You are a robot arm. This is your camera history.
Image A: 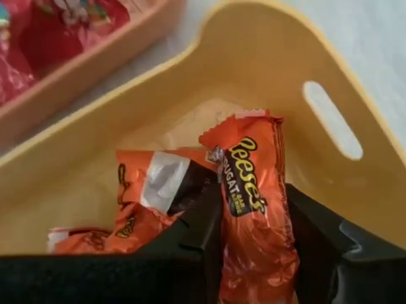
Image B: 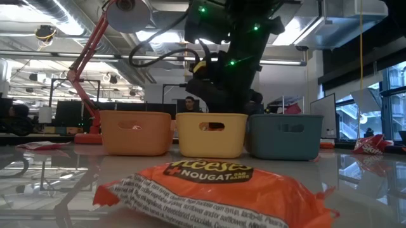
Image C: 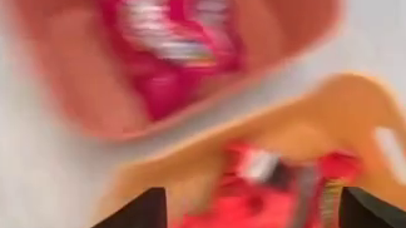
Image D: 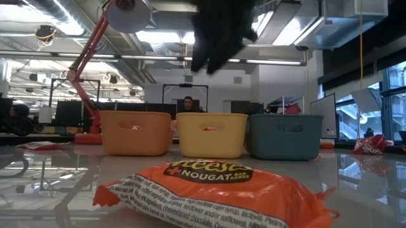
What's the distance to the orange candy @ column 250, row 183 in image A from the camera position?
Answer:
8.8 cm
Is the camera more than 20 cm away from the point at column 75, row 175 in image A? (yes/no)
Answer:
no
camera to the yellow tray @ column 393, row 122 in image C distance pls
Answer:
20.9 cm
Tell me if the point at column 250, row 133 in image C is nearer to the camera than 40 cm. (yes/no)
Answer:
yes
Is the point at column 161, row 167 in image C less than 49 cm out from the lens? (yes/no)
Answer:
yes
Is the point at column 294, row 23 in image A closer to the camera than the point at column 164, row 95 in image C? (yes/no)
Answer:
yes
